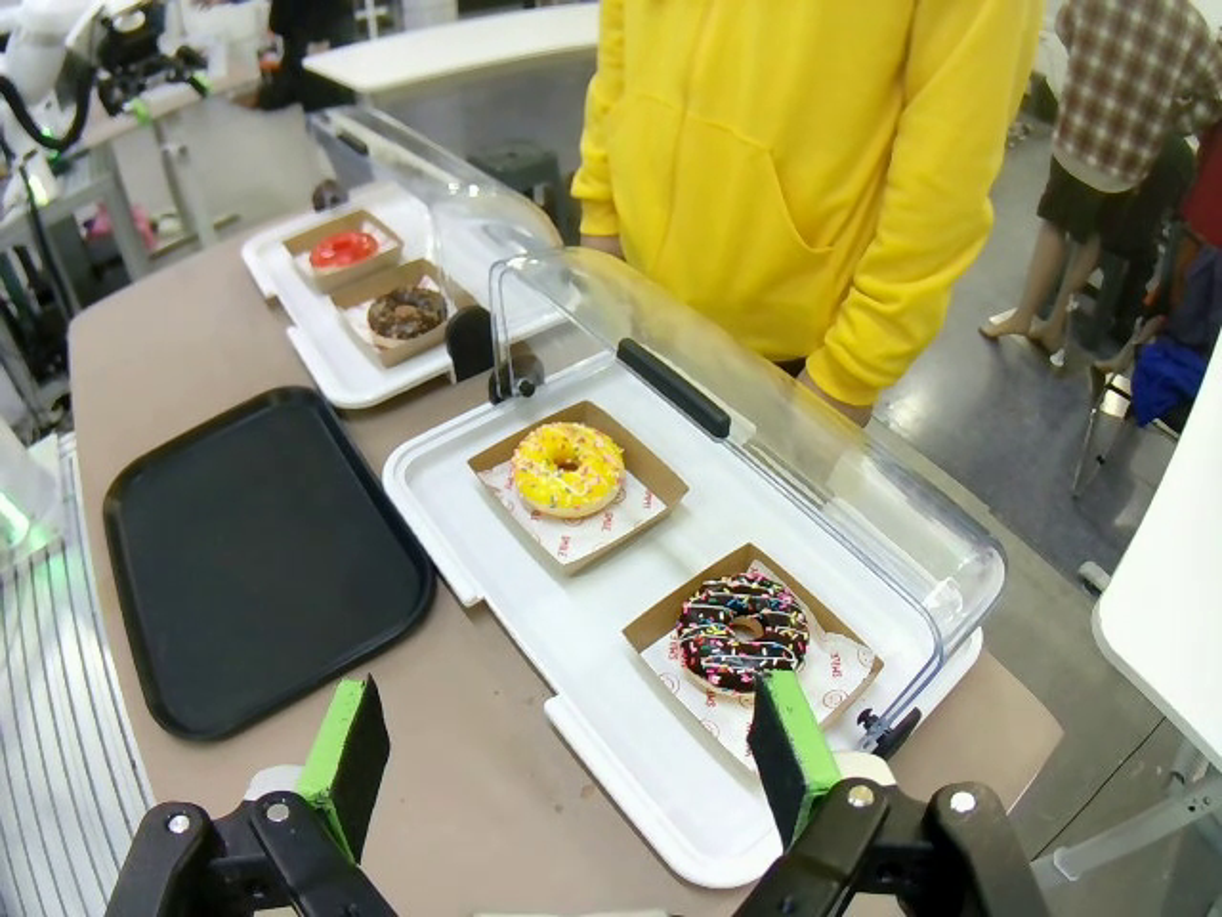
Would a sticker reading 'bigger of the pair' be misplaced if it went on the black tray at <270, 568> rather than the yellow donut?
No
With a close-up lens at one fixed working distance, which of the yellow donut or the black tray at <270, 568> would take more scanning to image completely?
The black tray
